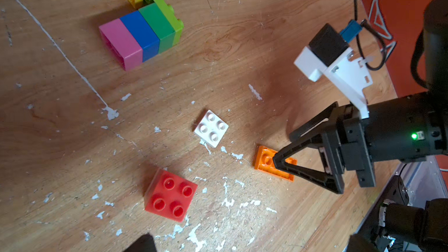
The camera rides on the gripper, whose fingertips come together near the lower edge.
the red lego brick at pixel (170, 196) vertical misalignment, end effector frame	down: 0.029 m
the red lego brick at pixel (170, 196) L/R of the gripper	left
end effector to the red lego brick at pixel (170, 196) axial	0.060 m
